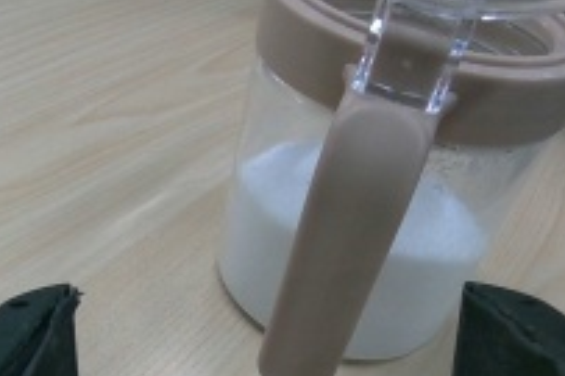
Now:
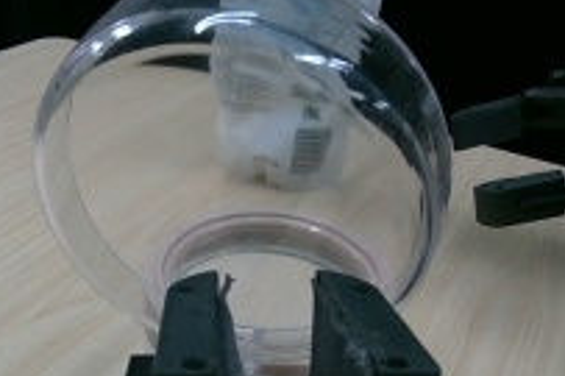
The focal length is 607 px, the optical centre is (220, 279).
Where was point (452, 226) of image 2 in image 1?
hidden
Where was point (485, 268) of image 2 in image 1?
out of view
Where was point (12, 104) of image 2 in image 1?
out of view
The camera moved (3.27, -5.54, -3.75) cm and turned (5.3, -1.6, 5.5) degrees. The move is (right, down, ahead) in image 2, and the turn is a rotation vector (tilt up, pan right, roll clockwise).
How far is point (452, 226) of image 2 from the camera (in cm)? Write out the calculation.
Same point in image 1: hidden, so can't triangulate
Depth ≈ 39.2 cm
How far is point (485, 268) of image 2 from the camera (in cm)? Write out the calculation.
Same point in image 1: out of view, so can't triangulate
Depth ≈ 35.5 cm
